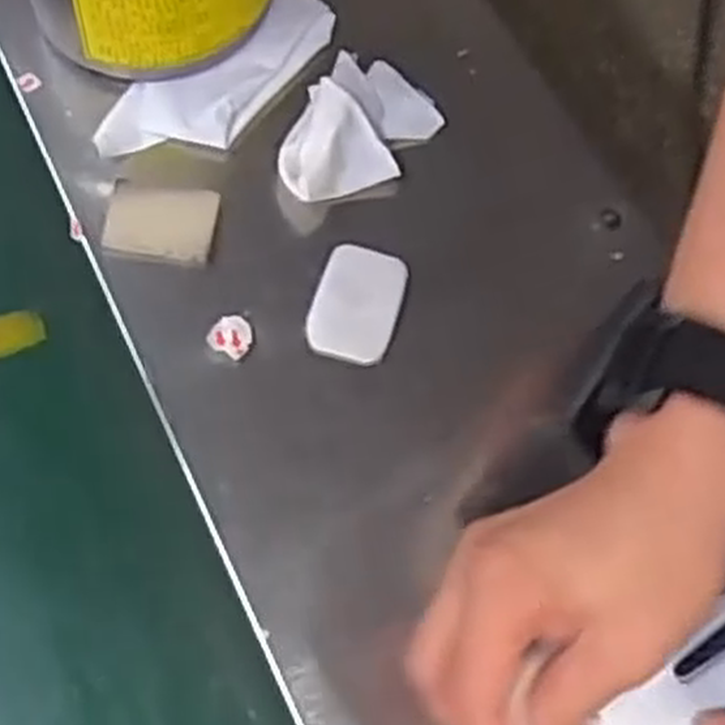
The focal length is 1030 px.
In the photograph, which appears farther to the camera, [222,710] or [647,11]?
[647,11]

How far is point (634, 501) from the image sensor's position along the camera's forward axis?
0.34 meters

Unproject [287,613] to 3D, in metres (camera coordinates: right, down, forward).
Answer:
(-0.033, 0.106, 0.442)

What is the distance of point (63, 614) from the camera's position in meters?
0.46

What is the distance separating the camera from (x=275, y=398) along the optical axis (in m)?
0.49

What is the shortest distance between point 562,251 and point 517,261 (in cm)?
2.4

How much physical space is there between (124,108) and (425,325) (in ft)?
0.63

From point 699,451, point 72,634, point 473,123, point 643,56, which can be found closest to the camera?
point 699,451

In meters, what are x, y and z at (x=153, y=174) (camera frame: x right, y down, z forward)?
(-0.109, -0.098, 0.524)

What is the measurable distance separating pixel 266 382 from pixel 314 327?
3.5 cm

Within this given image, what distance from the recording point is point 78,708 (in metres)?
0.45

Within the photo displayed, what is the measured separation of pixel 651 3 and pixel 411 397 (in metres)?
1.20

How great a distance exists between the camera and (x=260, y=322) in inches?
19.62

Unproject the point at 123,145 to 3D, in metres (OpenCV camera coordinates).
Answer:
(-0.125, -0.113, 0.521)

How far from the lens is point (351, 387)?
505mm

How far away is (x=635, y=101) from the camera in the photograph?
1.44 meters

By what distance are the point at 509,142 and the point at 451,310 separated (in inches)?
4.03

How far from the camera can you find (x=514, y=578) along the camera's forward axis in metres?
0.32

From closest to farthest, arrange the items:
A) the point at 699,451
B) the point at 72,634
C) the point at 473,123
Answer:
the point at 699,451 → the point at 72,634 → the point at 473,123

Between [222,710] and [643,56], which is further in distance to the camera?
[643,56]

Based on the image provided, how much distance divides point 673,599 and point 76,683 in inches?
10.25

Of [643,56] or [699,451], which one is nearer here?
[699,451]

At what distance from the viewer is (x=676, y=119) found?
142.4cm
